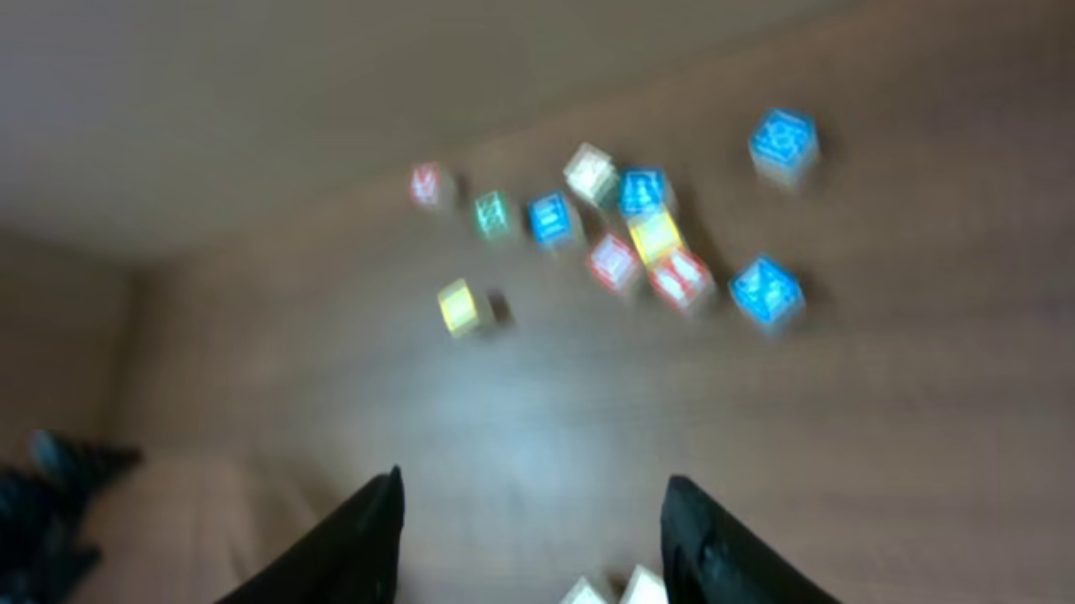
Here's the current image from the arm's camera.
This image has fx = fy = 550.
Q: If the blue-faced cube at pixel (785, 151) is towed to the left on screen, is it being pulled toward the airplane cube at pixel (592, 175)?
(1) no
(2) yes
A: 2
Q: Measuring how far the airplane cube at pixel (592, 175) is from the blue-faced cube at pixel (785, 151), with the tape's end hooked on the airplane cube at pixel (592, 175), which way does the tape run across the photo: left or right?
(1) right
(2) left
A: 1
